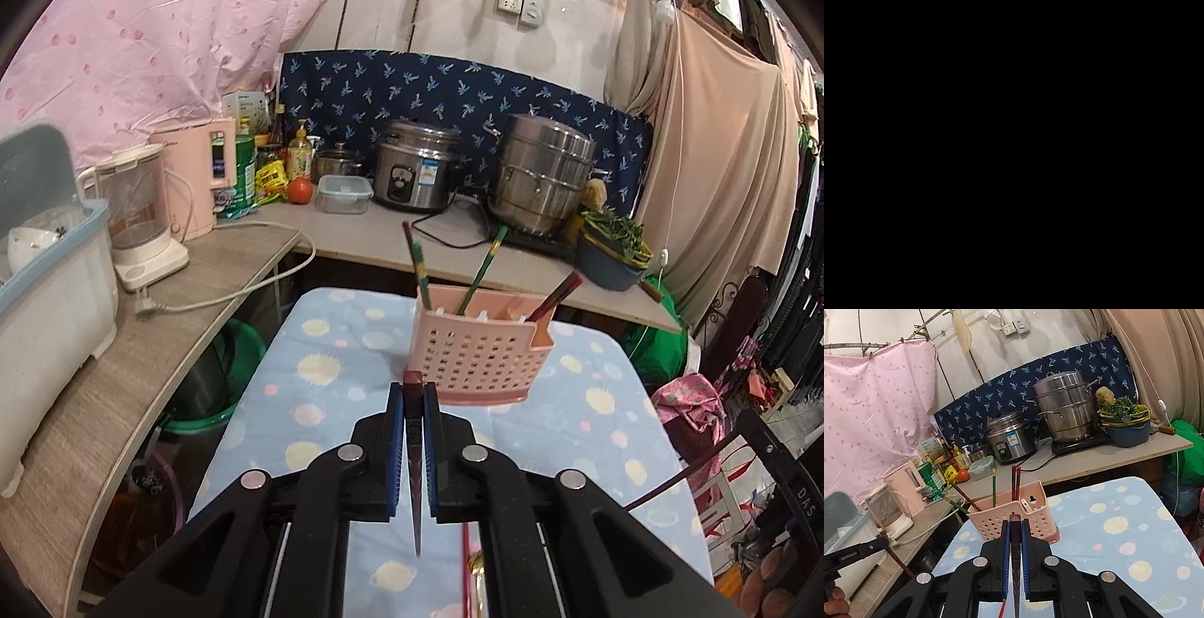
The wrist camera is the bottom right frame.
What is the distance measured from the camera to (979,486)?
35.35 inches

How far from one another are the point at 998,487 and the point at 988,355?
101.0 cm

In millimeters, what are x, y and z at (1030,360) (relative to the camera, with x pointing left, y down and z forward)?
(-117, -731, 1144)

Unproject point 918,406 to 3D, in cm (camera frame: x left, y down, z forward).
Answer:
(68.2, -42.9, 114.7)

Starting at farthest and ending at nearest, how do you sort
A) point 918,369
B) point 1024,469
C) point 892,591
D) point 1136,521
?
point 918,369, point 1024,469, point 892,591, point 1136,521

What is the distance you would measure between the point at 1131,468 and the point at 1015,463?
1.973 feet

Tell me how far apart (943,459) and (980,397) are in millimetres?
513

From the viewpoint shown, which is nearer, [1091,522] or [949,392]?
[1091,522]

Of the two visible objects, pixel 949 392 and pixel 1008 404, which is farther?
pixel 949 392

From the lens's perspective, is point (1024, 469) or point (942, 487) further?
point (942, 487)

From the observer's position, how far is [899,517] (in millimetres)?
673

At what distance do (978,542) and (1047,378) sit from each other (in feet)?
2.384

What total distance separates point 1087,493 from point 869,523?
75.7 centimetres

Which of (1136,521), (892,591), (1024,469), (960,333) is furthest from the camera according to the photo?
(960,333)

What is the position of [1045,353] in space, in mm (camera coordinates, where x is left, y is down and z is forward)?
(-215, -776, 1101)

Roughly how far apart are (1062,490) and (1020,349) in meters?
1.026

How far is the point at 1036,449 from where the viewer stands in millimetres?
1075

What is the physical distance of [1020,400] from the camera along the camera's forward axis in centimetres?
116.0

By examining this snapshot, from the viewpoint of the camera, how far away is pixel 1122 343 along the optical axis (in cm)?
75.2

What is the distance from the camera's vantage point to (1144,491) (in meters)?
0.423

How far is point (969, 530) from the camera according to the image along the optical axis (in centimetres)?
62.6

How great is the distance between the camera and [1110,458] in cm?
64.1

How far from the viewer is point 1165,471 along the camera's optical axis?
676 mm
